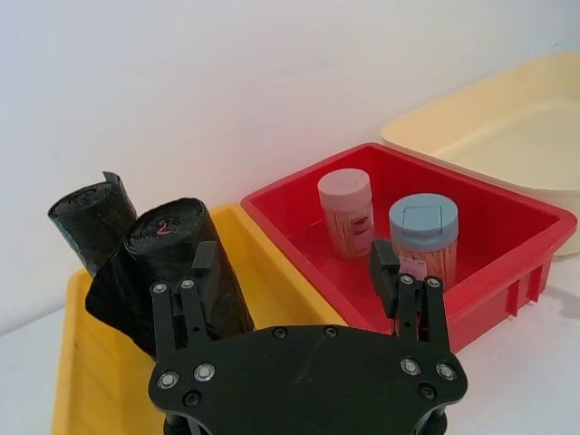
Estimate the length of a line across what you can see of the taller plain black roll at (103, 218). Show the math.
Actual size ~ 4.7 cm
Opposite edges: (68, 244), (129, 200)
Size in the image = sqrt((129 - 68)**2 + (244 - 200)**2) = 75 px
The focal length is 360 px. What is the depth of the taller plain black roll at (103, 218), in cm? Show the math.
Depth = focal length * actual size / size in the image = 360 * 4.7 / 75 = 22.6 cm
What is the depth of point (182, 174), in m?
0.41
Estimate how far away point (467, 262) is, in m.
0.31
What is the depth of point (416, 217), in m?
0.26
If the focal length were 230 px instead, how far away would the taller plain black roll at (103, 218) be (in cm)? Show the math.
Depth = focal length * actual size / size in the image = 230 * 4.7 / 75 = 14.4 cm
